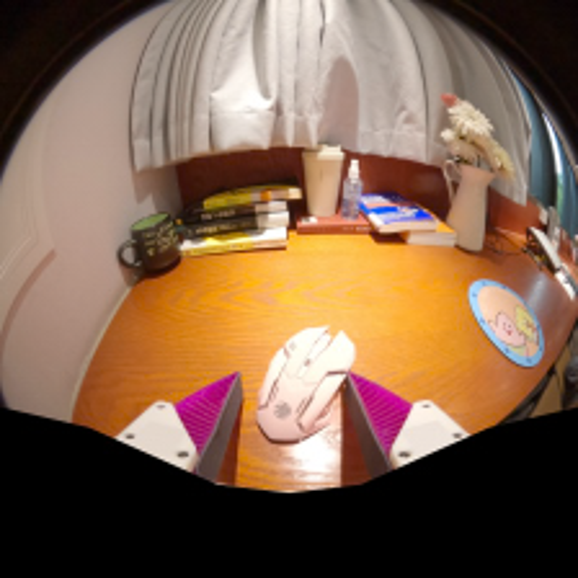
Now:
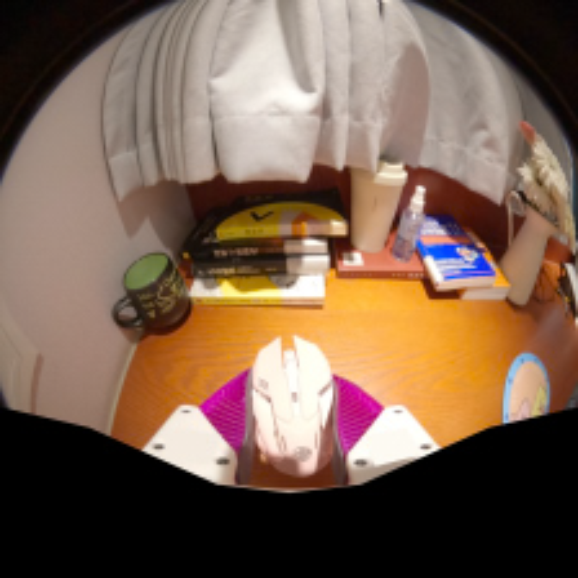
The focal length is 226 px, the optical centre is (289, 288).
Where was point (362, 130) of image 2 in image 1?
[303, 121]
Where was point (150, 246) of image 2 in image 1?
[151, 216]
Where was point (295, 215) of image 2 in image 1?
[262, 188]
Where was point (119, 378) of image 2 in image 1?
[113, 310]
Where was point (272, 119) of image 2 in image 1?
[246, 114]
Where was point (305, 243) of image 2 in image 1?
[270, 205]
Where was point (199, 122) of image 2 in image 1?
[203, 117]
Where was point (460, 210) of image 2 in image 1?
[403, 187]
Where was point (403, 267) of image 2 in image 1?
[351, 222]
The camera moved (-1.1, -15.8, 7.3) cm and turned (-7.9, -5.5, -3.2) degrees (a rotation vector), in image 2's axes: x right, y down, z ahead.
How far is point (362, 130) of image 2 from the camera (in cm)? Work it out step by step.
In image 1: (303, 121)
Lens distortion: too large to triangulate
Depth ≈ 19.6 cm
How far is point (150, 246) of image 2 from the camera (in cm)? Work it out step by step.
In image 1: (151, 216)
Lens distortion: too large to triangulate
Depth ≈ 33.8 cm
